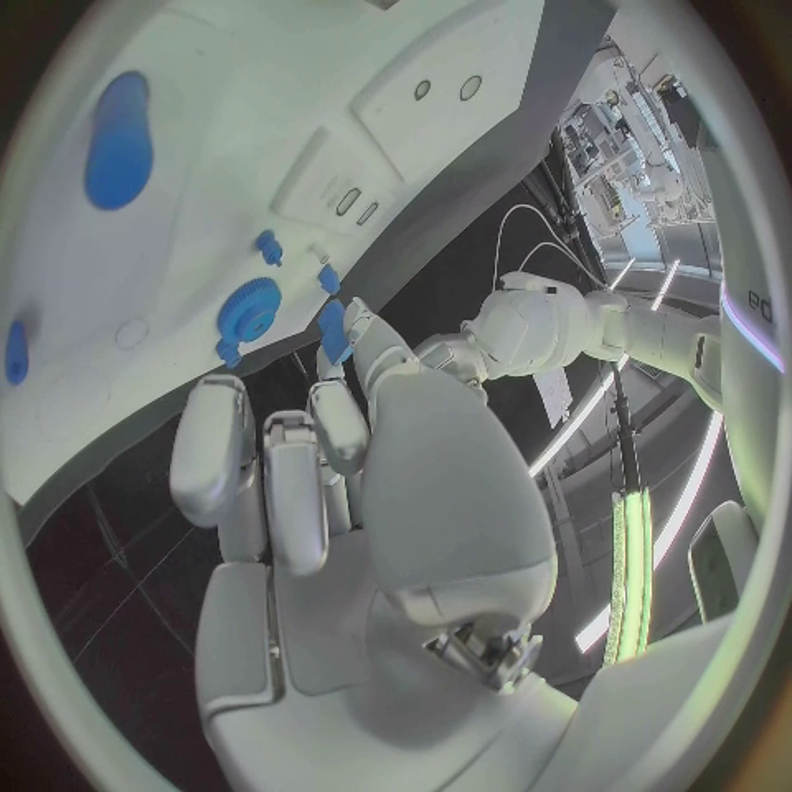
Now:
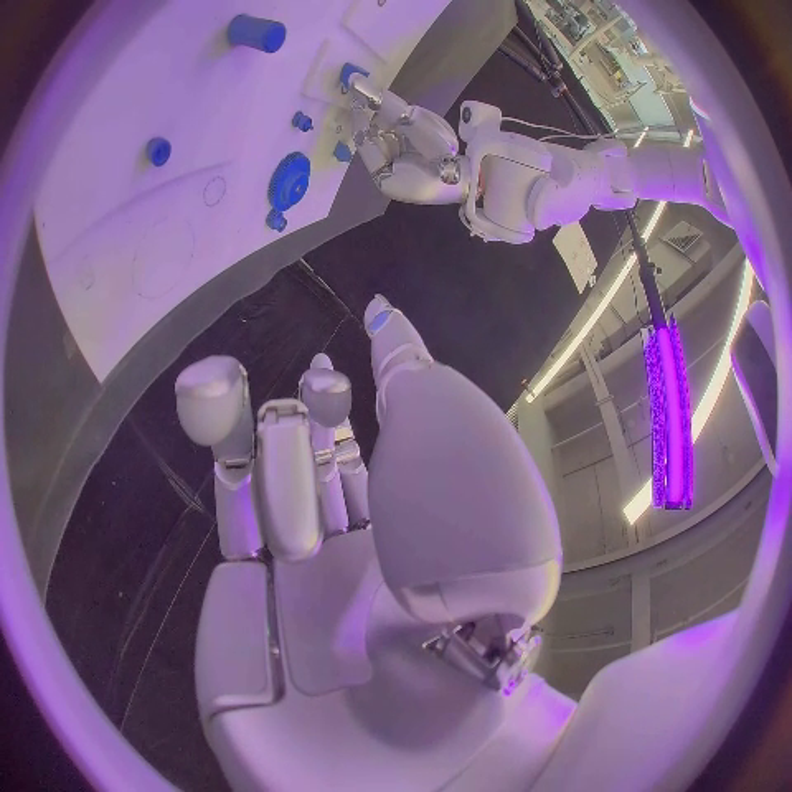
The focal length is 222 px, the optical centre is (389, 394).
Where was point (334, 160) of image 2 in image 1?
[315, 286]
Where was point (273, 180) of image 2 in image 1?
[224, 308]
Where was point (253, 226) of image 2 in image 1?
[195, 356]
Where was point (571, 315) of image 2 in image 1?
[541, 450]
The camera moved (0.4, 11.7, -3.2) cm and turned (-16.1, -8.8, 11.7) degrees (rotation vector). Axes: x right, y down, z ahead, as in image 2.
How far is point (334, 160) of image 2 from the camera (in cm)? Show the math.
Match in image 1: (315, 286)
Lens distortion: too large to triangulate
Depth ~ 25.0 cm
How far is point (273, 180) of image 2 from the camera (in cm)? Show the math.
Match in image 1: (224, 308)
Lens distortion: too large to triangulate
Depth ~ 17.6 cm
